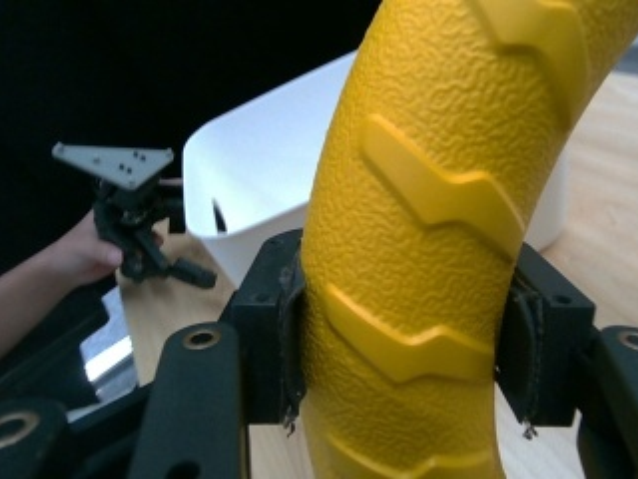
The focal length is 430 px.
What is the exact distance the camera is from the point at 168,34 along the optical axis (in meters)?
1.19

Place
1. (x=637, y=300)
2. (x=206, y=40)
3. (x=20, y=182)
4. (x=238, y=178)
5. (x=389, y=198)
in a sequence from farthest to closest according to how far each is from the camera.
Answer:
(x=206, y=40), (x=20, y=182), (x=238, y=178), (x=637, y=300), (x=389, y=198)

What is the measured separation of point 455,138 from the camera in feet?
0.21

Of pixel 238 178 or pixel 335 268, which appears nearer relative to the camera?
pixel 335 268

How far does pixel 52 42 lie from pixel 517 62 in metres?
1.31

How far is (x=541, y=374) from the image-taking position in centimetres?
7.2

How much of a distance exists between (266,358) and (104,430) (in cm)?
2.6

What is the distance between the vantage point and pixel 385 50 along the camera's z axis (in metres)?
0.07

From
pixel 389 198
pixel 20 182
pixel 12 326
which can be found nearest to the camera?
pixel 389 198

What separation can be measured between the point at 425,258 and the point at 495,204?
1.4 centimetres

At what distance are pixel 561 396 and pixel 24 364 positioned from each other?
2.297 ft

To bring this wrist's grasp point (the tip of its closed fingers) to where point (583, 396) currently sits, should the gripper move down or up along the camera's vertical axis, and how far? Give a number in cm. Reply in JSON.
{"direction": "down", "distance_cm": 1.9}

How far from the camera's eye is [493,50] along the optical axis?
0.06m

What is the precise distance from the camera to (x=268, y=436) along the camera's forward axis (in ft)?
1.01

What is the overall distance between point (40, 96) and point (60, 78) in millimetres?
74

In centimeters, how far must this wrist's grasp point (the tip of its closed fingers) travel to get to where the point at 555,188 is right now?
22.7

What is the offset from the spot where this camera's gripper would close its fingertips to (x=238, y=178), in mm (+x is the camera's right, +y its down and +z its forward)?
(-88, -62, 277)

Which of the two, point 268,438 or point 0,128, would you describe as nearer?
point 268,438

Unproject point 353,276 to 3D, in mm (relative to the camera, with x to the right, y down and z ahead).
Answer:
(6, 6, 74)

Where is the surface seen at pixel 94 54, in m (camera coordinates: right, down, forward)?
(-0.566, -0.469, 1.145)

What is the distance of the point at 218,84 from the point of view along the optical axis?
1.30m

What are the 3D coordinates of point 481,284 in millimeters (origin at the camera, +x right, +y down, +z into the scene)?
(28, 8, 72)

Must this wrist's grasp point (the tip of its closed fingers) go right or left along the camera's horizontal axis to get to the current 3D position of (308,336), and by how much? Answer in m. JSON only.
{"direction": "left", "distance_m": 0.020}

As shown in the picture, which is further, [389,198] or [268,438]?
[268,438]

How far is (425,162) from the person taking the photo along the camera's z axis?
67 mm

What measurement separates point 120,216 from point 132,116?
0.94m

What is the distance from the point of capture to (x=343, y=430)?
0.265ft
